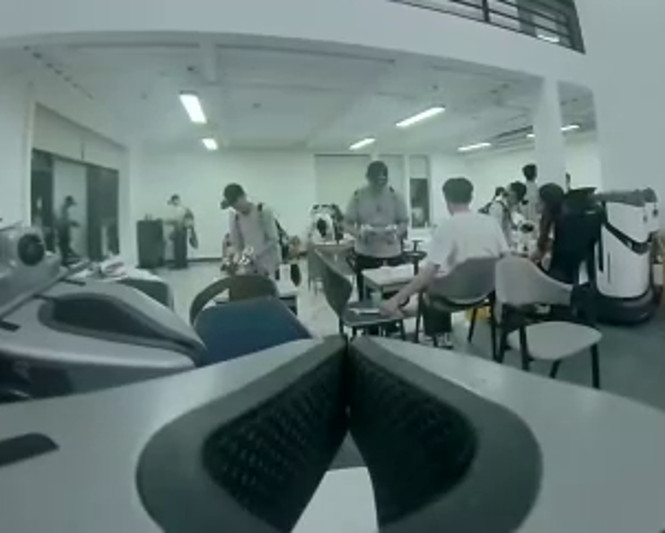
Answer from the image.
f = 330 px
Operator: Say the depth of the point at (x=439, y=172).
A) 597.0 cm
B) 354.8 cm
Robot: A) 597.0 cm
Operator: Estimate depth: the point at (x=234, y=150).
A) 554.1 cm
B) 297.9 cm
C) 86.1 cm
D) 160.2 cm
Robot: A) 554.1 cm
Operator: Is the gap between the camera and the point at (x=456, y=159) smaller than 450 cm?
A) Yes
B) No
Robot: B) No
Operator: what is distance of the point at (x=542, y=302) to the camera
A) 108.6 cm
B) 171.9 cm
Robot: B) 171.9 cm
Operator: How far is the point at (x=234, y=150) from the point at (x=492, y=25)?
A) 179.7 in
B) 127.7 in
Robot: A) 179.7 in
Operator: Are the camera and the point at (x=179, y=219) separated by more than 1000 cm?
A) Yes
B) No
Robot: B) No
